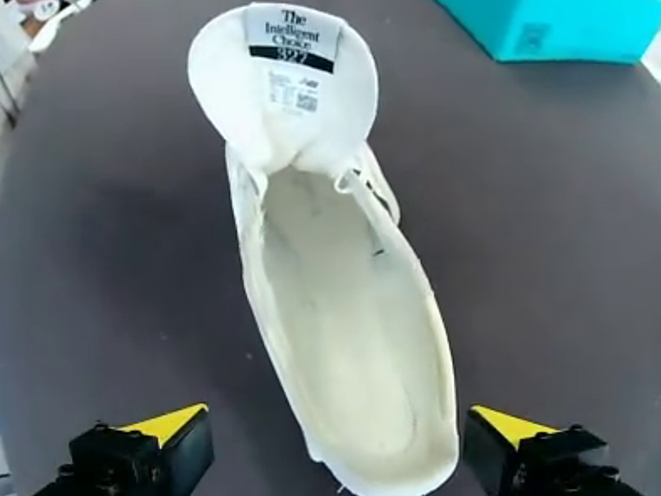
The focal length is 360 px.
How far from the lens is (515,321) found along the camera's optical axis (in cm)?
22.7

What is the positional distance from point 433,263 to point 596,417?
184mm

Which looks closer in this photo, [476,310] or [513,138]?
[476,310]

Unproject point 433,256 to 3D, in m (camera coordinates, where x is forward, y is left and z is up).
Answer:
(0.249, -0.074, -0.005)

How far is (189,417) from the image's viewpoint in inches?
3.44

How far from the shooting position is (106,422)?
0.714 feet

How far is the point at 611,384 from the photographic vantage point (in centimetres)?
20.0

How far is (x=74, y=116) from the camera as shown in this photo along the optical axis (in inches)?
13.76

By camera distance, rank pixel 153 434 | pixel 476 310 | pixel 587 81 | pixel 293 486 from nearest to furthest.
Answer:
1. pixel 153 434
2. pixel 293 486
3. pixel 476 310
4. pixel 587 81

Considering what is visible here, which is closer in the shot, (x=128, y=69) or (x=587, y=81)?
(x=587, y=81)

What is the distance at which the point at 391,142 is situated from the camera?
0.941ft

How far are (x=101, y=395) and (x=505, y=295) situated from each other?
0.327 metres

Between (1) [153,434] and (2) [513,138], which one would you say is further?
(2) [513,138]

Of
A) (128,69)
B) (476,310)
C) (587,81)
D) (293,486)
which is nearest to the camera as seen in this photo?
(293,486)

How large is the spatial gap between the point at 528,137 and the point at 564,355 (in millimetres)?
198

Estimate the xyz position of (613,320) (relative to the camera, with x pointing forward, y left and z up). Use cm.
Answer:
(21.9, -23.2, -5.3)

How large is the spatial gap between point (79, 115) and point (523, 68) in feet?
1.759

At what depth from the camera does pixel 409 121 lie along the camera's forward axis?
294mm

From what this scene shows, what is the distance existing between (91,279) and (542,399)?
1.247ft

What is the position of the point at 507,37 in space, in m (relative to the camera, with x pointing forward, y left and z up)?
(0.290, -0.180, 0.226)

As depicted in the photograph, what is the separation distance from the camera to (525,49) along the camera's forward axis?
306mm

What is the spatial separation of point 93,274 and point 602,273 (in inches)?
17.39

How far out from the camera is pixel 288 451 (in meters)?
0.207
